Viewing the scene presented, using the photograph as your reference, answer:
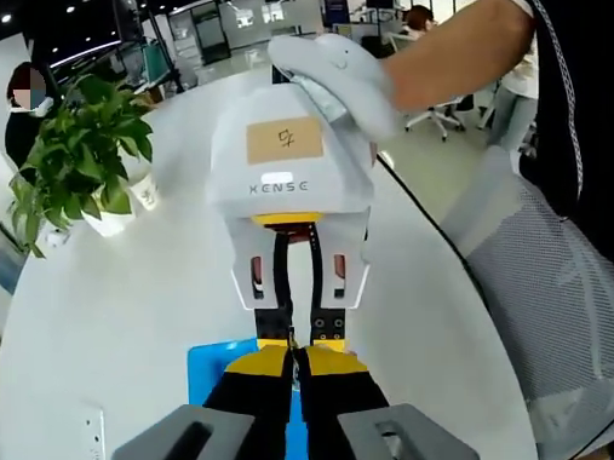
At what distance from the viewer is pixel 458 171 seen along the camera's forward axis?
1579 millimetres

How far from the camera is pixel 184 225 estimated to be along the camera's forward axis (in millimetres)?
454

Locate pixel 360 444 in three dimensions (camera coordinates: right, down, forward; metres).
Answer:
(0.013, 0.050, 0.043)

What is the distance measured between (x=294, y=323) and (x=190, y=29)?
586.0cm

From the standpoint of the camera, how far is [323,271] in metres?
0.152

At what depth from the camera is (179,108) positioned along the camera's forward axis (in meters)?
1.053

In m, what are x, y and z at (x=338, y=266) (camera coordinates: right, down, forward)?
(0.019, 0.022, 0.151)

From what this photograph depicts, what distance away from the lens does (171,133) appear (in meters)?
0.812

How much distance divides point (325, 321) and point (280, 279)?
0.039 metres

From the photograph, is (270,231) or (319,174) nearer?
(319,174)

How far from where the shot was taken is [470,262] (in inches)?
13.96

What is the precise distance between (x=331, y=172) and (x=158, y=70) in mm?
1667

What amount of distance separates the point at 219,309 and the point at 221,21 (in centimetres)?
565.3

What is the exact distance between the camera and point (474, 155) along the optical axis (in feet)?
5.543

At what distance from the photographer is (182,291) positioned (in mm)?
354

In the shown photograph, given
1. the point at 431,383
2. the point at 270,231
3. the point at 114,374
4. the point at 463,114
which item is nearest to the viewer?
the point at 270,231

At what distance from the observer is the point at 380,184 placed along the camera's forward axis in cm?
45.3

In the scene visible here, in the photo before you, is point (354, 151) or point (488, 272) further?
point (488, 272)

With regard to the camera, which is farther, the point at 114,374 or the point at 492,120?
the point at 492,120

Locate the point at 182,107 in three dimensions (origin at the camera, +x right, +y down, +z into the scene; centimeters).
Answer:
(-61.0, -61.4, 105.6)

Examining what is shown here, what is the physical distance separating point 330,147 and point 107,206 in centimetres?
47.2

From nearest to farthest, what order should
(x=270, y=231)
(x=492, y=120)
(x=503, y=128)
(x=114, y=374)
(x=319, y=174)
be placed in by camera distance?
1. (x=319, y=174)
2. (x=270, y=231)
3. (x=114, y=374)
4. (x=503, y=128)
5. (x=492, y=120)

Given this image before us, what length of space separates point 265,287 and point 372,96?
12.3 centimetres
